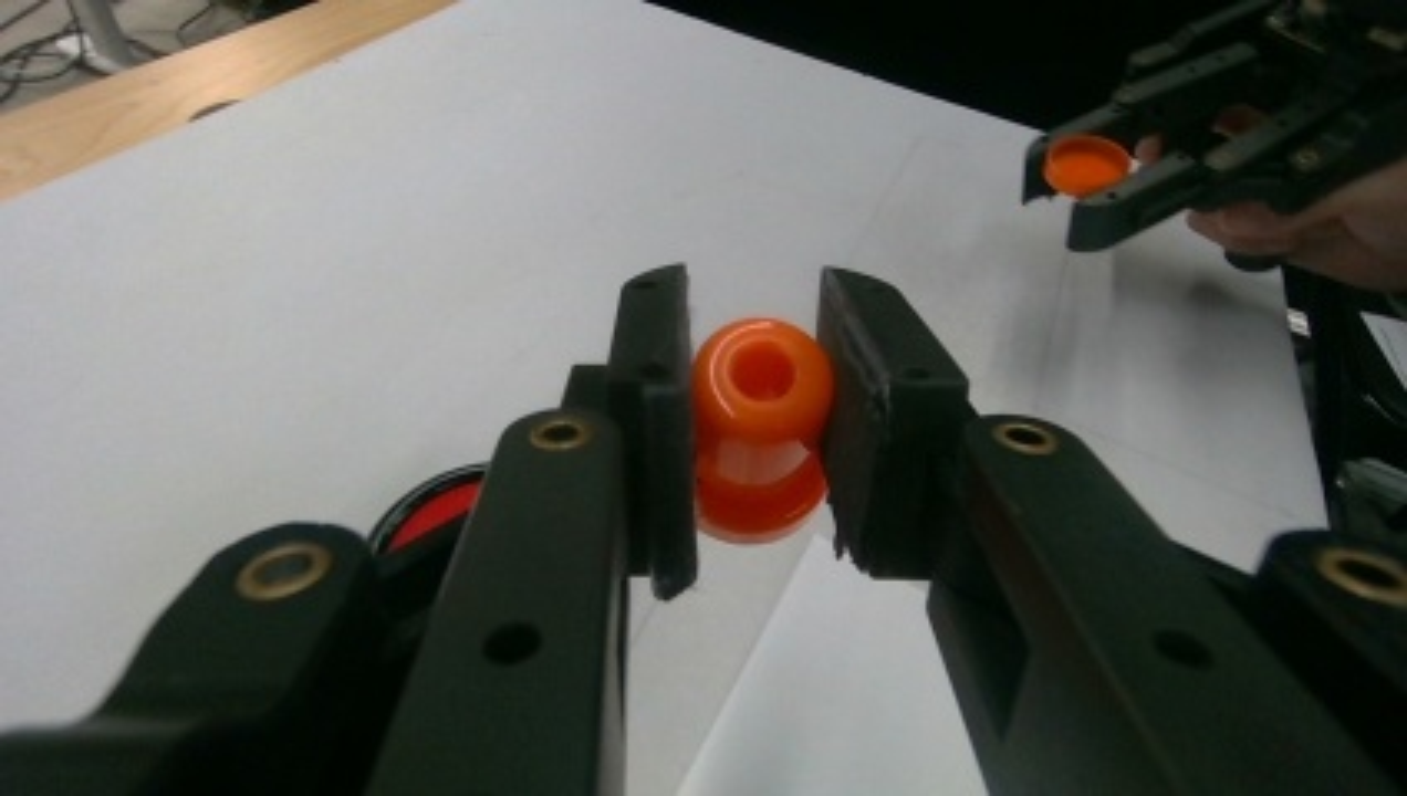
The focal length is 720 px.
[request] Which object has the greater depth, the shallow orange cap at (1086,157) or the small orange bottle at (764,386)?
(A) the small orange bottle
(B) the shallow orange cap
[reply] B
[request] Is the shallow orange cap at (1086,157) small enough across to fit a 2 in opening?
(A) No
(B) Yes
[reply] B
